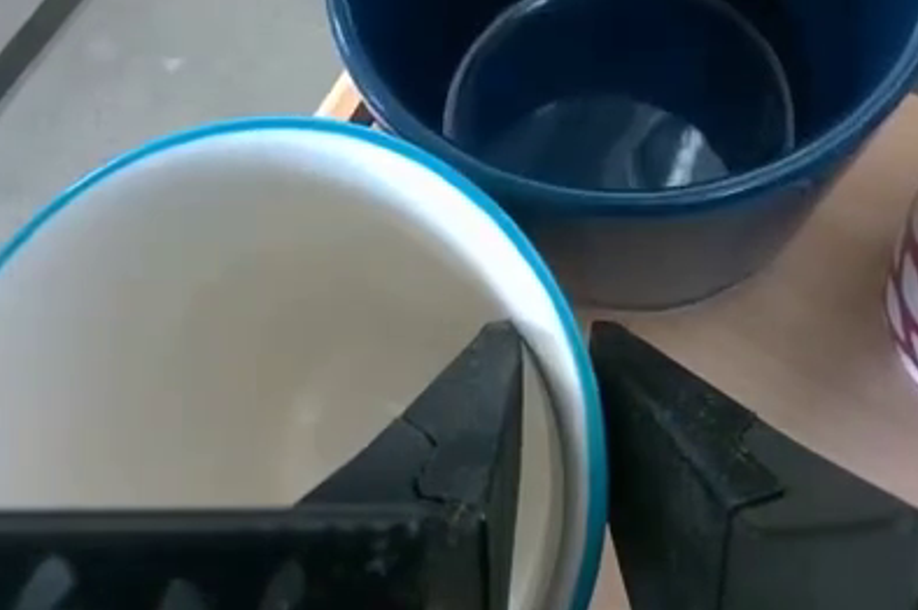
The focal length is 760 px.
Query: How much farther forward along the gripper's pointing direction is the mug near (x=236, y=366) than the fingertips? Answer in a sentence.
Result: Depth-wise, along the approach, the mug near (x=236, y=366) lies in front of the fingers by 2.6 cm.
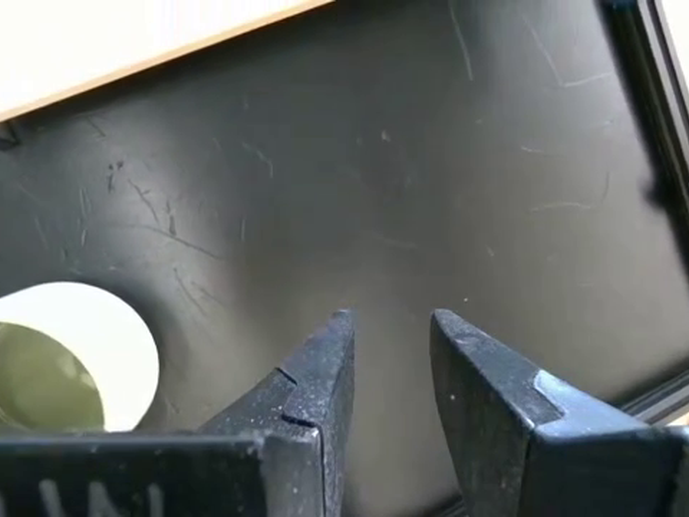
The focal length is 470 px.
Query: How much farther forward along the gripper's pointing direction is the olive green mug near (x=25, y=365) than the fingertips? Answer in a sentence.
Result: Depth-wise, along the approach, the olive green mug near (x=25, y=365) lies in front of the fingers by 13.7 cm.
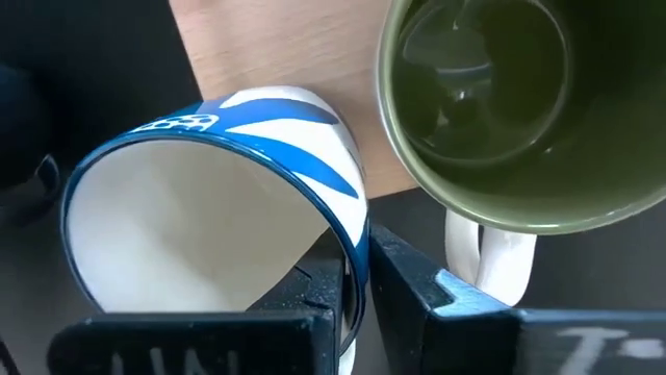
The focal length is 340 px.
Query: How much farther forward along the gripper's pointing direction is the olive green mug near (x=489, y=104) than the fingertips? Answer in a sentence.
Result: Depth-wise, along the approach, the olive green mug near (x=489, y=104) lies in front of the fingers by 7.1 cm.
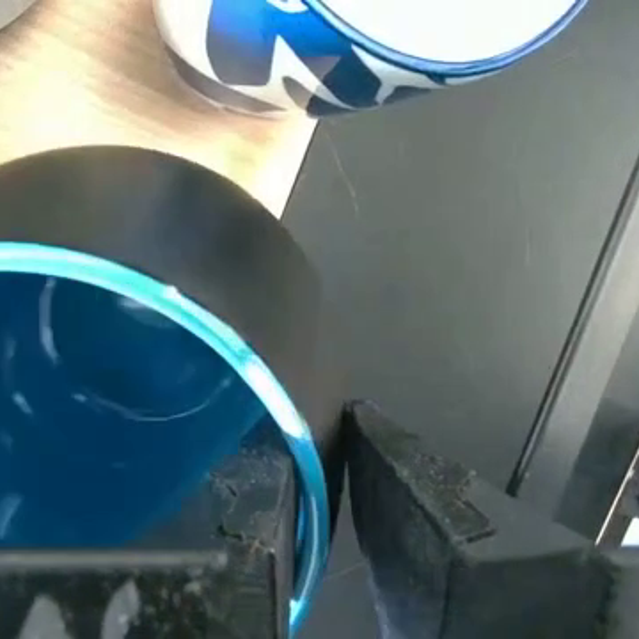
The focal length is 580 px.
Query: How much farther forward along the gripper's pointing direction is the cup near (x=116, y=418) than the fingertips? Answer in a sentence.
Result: Depth-wise, along the approach, the cup near (x=116, y=418) lies in front of the fingers by 5.3 cm.
